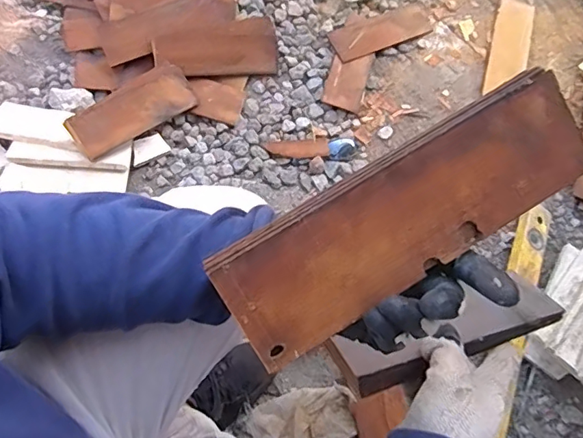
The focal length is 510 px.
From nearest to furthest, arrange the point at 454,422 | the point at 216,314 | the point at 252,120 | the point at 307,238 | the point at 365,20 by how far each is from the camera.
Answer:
the point at 307,238, the point at 216,314, the point at 454,422, the point at 252,120, the point at 365,20

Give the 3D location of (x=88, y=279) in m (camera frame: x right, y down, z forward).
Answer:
(-0.133, 0.039, 0.328)

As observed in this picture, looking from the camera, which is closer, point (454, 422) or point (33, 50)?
point (454, 422)

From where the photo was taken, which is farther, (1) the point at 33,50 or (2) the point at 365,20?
(2) the point at 365,20

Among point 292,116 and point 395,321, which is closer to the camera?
point 395,321

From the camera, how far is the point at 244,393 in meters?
0.730

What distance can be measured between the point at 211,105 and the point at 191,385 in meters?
0.643

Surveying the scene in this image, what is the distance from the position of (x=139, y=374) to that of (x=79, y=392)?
0.048 m

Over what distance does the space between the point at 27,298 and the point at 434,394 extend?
1.067 feet

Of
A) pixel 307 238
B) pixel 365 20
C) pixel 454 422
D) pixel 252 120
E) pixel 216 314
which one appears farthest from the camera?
pixel 365 20

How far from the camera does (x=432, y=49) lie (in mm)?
1116

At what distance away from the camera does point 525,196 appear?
346mm

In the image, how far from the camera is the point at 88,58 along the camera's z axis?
3.173 feet

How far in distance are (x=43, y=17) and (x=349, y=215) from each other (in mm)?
999

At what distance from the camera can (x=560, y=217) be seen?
966 millimetres

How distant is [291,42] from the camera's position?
1.061m

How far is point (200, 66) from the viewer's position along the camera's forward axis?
38.32 inches

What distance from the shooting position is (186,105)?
933 millimetres

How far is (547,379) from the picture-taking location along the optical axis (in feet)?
2.738

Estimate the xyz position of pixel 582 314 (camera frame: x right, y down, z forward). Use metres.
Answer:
(0.434, 0.141, 0.808)

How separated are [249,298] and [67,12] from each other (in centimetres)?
96.0

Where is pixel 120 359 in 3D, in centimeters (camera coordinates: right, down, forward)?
(-13.9, 11.3, 40.9)

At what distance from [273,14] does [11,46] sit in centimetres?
55.1
